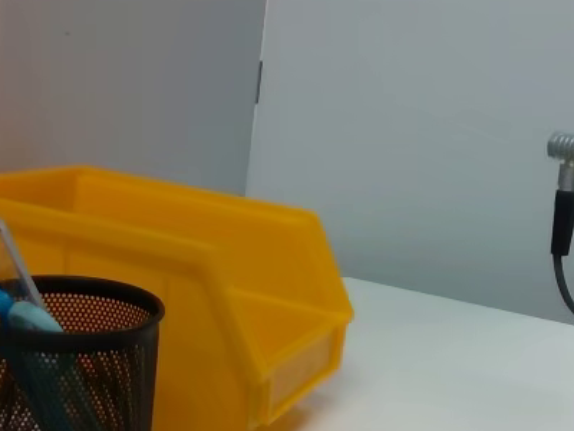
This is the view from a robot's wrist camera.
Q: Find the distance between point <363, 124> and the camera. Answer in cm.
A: 92.8 centimetres.
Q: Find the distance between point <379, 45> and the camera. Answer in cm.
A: 91.1 centimetres.
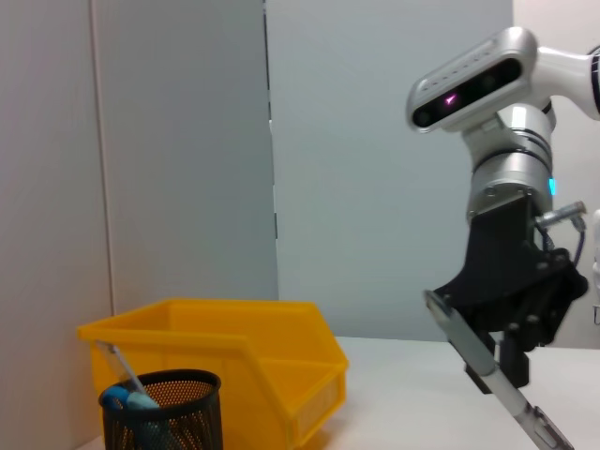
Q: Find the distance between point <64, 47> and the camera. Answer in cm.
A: 56.3 centimetres.
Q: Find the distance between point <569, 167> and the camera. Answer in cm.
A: 246.6 centimetres.
